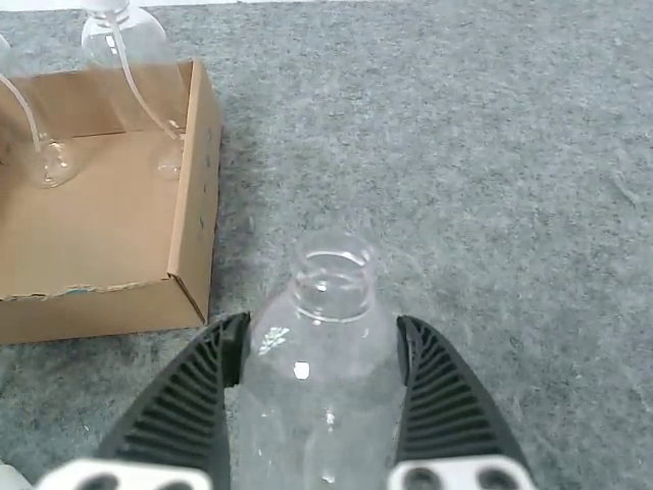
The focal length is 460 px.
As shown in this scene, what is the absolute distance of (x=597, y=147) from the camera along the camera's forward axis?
1.023 feet

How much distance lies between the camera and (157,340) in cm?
25.0

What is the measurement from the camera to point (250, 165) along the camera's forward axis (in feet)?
1.030

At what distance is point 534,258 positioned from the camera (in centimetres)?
26.5

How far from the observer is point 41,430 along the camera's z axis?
0.728ft

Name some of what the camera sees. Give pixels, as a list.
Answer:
- clear uncapped bottle [321,368]
- box [195,173]
- capped bottles [128,46]

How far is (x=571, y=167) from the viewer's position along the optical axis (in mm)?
302

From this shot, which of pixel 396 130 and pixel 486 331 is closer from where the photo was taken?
pixel 486 331

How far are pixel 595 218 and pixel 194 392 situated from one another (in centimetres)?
26.4

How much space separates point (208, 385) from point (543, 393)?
0.183 metres

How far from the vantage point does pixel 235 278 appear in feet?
0.873

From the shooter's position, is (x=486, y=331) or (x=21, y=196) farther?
(x=21, y=196)

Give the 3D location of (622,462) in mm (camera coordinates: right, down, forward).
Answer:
(130, 99, 209)

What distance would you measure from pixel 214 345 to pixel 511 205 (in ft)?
0.742

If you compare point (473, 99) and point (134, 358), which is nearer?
point (134, 358)

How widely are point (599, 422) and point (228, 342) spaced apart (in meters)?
0.191

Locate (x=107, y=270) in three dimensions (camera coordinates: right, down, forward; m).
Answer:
(-0.138, 0.015, 0.280)

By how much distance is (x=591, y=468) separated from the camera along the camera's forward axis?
0.207 metres
